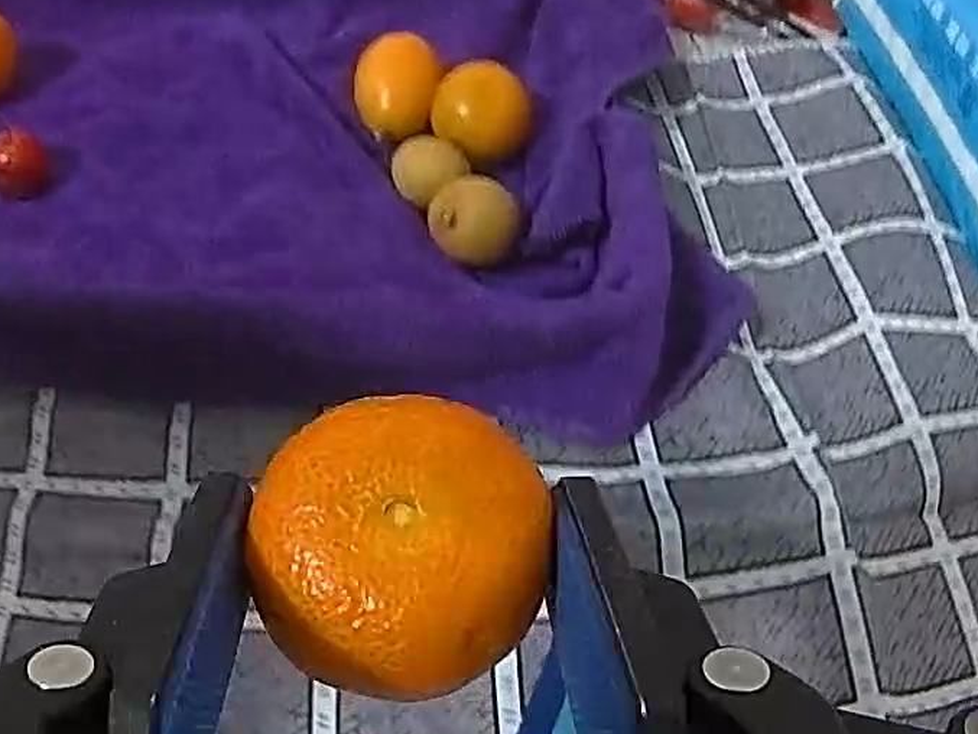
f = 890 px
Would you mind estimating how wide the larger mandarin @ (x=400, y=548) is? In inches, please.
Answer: approximately 1.5 inches
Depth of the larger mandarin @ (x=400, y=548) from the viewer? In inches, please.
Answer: approximately 3.9 inches
